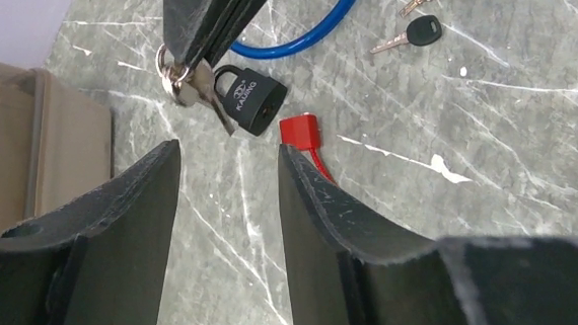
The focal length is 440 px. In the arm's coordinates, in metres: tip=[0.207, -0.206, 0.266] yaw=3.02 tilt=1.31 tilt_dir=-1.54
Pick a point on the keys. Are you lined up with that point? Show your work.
Keys: pixel (191, 85)
Going straight down, the gripper lands at: (394, 223)
Gap right in the image ≈ 0.003 m
Gap up in the image ≈ 0.015 m
Image right, in the arm's axes = (cos(yaw), sin(yaw)) = (cos(3.02), sin(3.02)) = (-0.993, 0.121)
Image up, in the arm's axes = (-sin(yaw), cos(yaw)) = (-0.121, -0.993)
Move = gap right * image right + gap up * image up = 0.003 * (-0.993, 0.121) + 0.015 * (-0.121, -0.993) = (-0.005, -0.015) m
Target = tip + move = (0.207, -0.206) + (-0.005, -0.015) = (0.202, -0.221) m
Distance to move = sqrt((-0.005)^2 + (-0.015)^2) = 0.016 m
Lined up (within 0.02 m)? 0.016 < 0.02, so yes
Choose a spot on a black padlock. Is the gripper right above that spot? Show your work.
Black padlock: pixel (256, 97)
Going straight down, the gripper lands at: (394, 223)
Gap right in the image ≈ -0.110 m
Gap up in the image ≈ 0.120 m
Image right, in the arm's axes = (cos(yaw), sin(yaw)) = (cos(3.02), sin(3.02)) = (-0.993, 0.121)
Image up, in the arm's axes = (-sin(yaw), cos(yaw)) = (-0.121, -0.993)
Move = gap right * image right + gap up * image up = -0.110 * (-0.993, 0.121) + 0.120 * (-0.121, -0.993) = (0.095, -0.132) m
Target = tip + move = (0.207, -0.206) + (0.095, -0.132) = (0.302, -0.338) m
Distance to move = sqrt(0.095^2 + (-0.132)^2) = 0.163 m
Lined up (within 0.02 m)? 0.163 >= 0.02, so no
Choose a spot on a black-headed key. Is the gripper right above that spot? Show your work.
Black-headed key: pixel (418, 32)
Going straight down, the gripper lands at: (394, 223)
Gap right in the image ≈ 0.042 m
Gap up in the image ≈ 0.161 m
Image right, in the arm's axes = (cos(yaw), sin(yaw)) = (cos(3.02), sin(3.02)) = (-0.993, 0.121)
Image up, in the arm's axes = (-sin(yaw), cos(yaw)) = (-0.121, -0.993)
Move = gap right * image right + gap up * image up = 0.042 * (-0.993, 0.121) + 0.161 * (-0.121, -0.993) = (-0.061, -0.155) m
Target = tip + move = (0.207, -0.206) + (-0.061, -0.155) = (0.146, -0.361) m
Distance to move = sqrt((-0.061)^2 + (-0.155)^2) = 0.167 m
Lined up (within 0.02 m)? 0.167 >= 0.02, so no
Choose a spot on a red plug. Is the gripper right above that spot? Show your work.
Red plug: pixel (300, 130)
Going straight down, the gripper lands at: (394, 223)
Gap right in the image ≈ -0.070 m
Gap up in the image ≈ 0.084 m
Image right, in the arm's axes = (cos(yaw), sin(yaw)) = (cos(3.02), sin(3.02)) = (-0.993, 0.121)
Image up, in the arm's axes = (-sin(yaw), cos(yaw)) = (-0.121, -0.993)
Move = gap right * image right + gap up * image up = -0.070 * (-0.993, 0.121) + 0.084 * (-0.121, -0.993) = (0.059, -0.092) m
Target = tip + move = (0.207, -0.206) + (0.059, -0.092) = (0.266, -0.298) m
Distance to move = sqrt(0.059^2 + (-0.092)^2) = 0.109 m
Lined up (within 0.02 m)? 0.109 >= 0.02, so no
